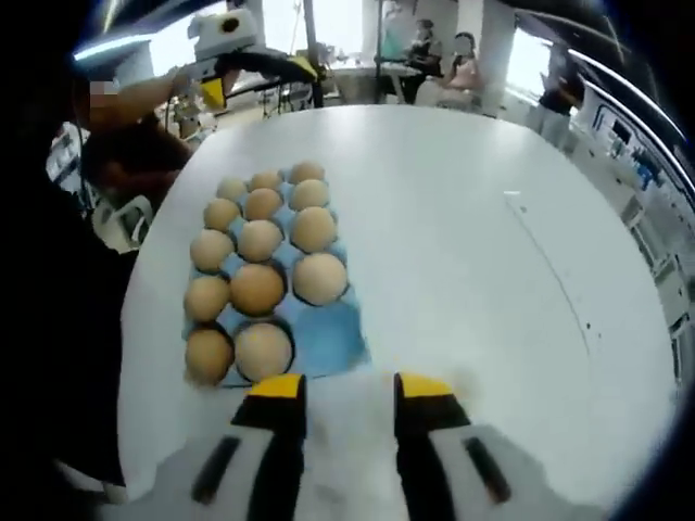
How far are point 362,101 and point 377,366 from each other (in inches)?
91.58

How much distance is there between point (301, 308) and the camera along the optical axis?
6.02 inches

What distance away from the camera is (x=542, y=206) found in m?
0.273

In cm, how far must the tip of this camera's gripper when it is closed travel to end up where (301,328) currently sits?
5.0

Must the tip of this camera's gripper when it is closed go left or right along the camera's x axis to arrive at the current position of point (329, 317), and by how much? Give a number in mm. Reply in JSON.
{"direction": "left", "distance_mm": 26}

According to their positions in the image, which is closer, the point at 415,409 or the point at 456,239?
the point at 415,409

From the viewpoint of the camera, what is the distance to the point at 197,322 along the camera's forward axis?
5.59 inches

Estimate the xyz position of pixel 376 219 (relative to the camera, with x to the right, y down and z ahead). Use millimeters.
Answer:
(28, -52, 242)

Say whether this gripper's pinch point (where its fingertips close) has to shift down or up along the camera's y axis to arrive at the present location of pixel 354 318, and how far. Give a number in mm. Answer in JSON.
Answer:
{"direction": "up", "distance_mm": 21}

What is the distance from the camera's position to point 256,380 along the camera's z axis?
12.1 cm

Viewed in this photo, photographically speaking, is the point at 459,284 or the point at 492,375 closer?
the point at 492,375

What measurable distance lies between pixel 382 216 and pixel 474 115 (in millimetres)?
661

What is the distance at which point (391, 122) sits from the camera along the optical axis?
17.09 inches

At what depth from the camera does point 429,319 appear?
0.580ft

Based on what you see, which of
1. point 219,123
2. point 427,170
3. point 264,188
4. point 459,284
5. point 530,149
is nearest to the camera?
point 459,284

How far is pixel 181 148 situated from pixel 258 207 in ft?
2.941

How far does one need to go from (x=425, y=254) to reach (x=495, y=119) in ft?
2.506

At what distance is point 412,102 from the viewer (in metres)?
1.641

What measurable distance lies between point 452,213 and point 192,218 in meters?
0.343

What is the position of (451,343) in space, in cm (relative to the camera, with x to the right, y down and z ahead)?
(7.2, 5.4, 14.6)

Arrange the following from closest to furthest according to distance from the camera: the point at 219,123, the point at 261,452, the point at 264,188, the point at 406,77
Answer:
the point at 261,452, the point at 264,188, the point at 406,77, the point at 219,123

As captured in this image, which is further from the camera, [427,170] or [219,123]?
[219,123]

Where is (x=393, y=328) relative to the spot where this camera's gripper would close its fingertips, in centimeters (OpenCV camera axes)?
(1.9, -1.2, 2.9)

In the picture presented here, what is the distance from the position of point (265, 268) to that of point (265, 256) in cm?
1.4

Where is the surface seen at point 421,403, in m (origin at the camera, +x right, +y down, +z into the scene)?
(0.028, 0.053, 0.075)

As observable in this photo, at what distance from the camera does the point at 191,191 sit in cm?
30.3

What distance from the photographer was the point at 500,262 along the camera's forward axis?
20.9cm
